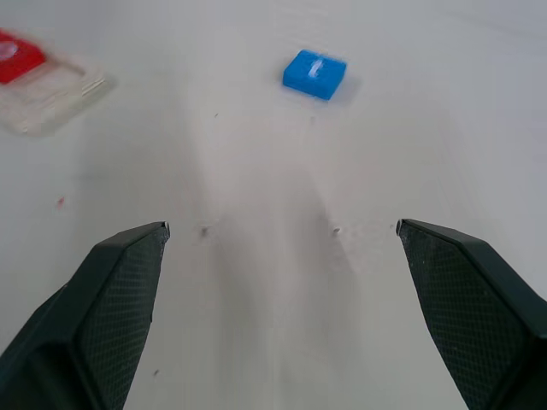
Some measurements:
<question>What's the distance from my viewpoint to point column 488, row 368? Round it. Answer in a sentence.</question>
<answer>Point column 488, row 368 is at a depth of 6 centimeters.</answer>
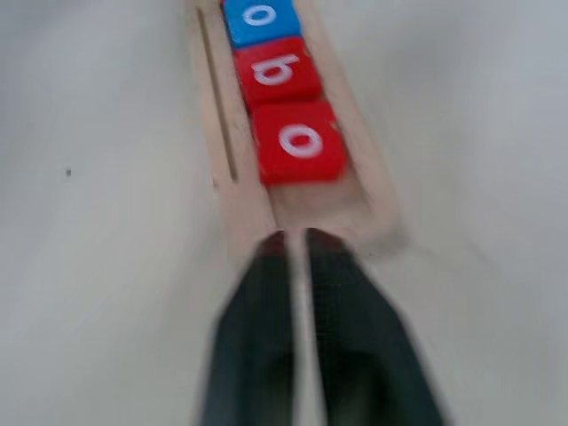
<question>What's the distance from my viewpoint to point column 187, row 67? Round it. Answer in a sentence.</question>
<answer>Point column 187, row 67 is at a depth of 16 centimeters.</answer>
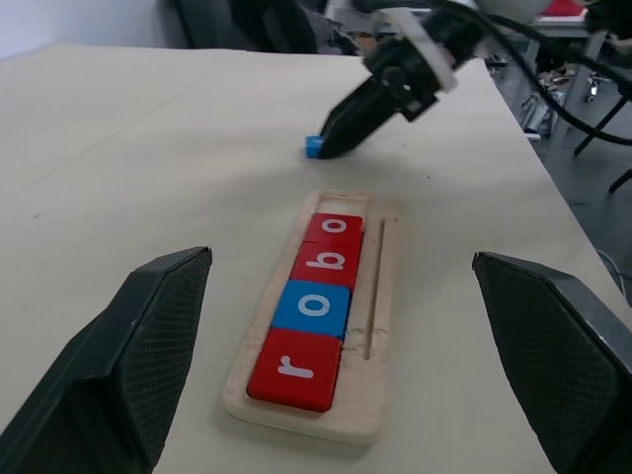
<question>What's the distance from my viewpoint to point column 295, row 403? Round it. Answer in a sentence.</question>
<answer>Point column 295, row 403 is at a depth of 13 centimeters.</answer>
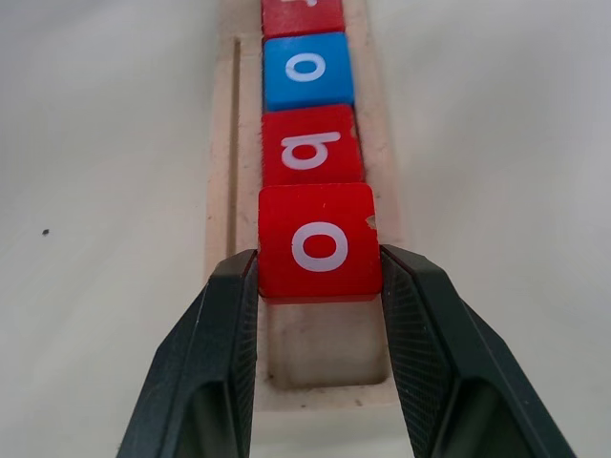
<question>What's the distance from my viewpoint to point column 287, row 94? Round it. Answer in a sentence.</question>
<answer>Point column 287, row 94 is at a depth of 12 centimeters.</answer>
